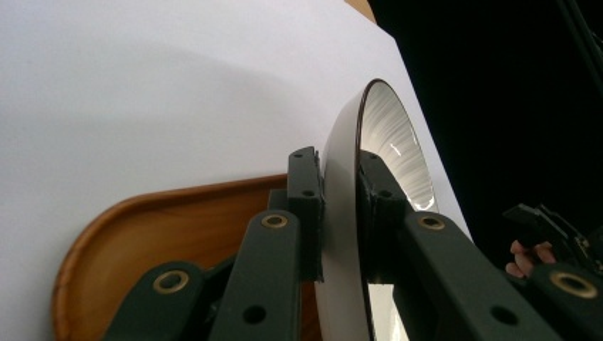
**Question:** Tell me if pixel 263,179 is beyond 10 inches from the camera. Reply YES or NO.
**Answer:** NO

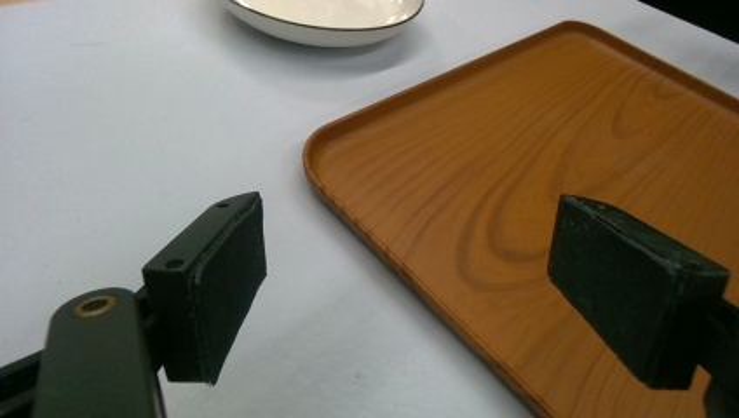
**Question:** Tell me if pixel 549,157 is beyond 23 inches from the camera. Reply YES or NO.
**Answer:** NO

